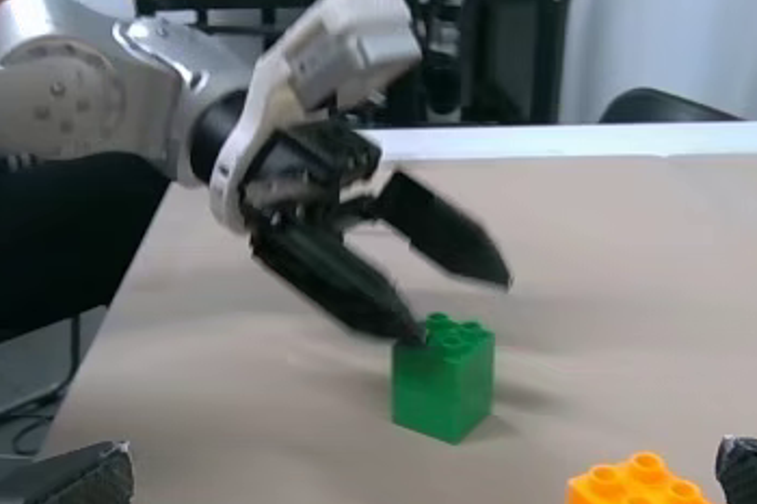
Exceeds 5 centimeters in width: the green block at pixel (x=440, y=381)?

no

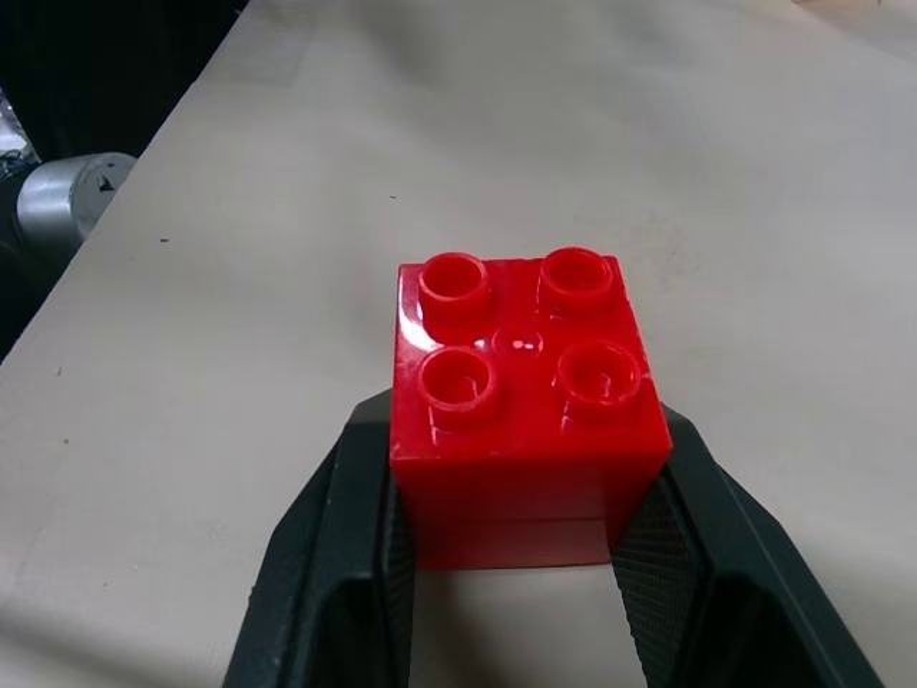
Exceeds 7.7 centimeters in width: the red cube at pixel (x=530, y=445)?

no

